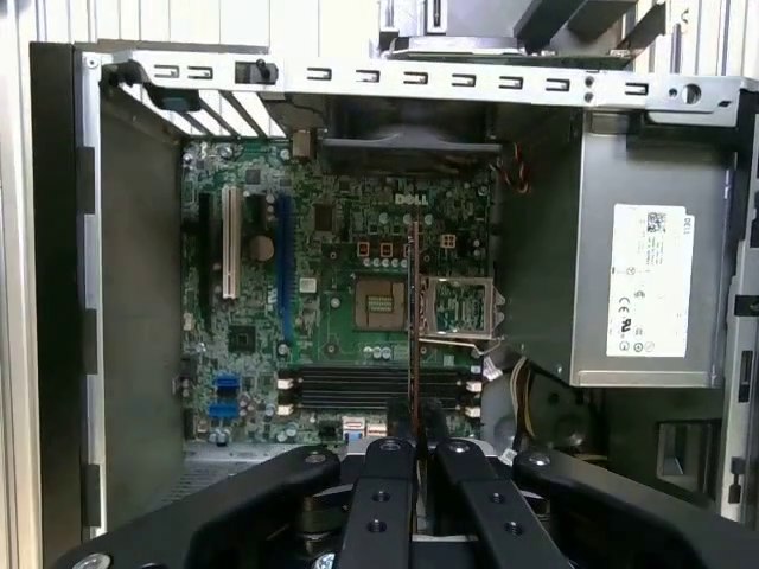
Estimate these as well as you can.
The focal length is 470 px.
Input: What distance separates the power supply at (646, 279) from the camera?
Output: Roughly 9.4 inches from the viewpoint.
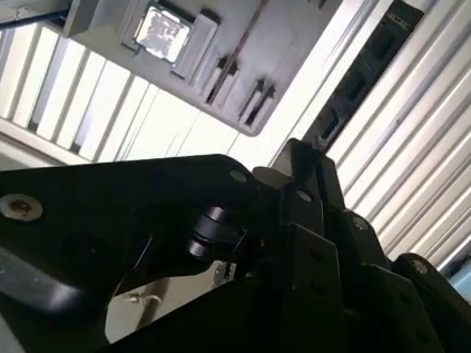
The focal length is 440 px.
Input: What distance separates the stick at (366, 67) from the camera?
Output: Roughly 5.6 inches from the viewpoint.
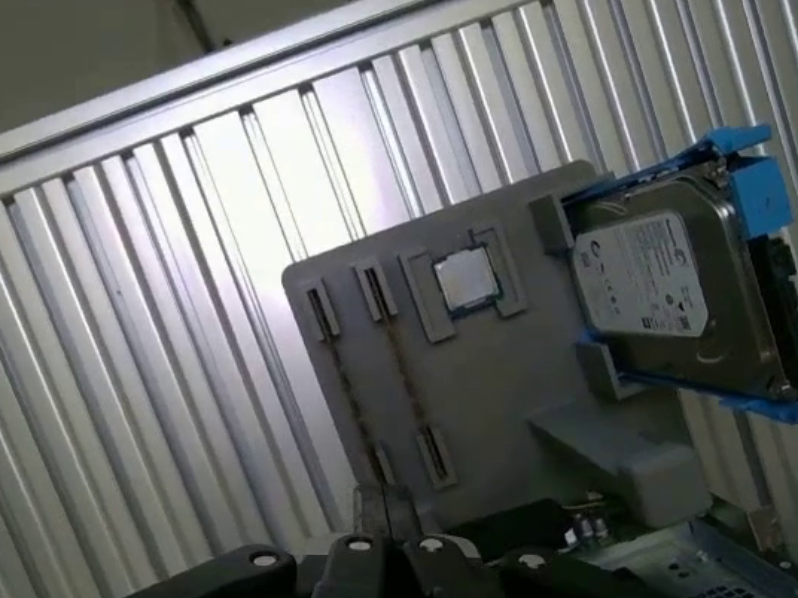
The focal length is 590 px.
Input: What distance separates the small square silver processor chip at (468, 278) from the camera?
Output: Roughly 13.9 inches from the viewpoint.
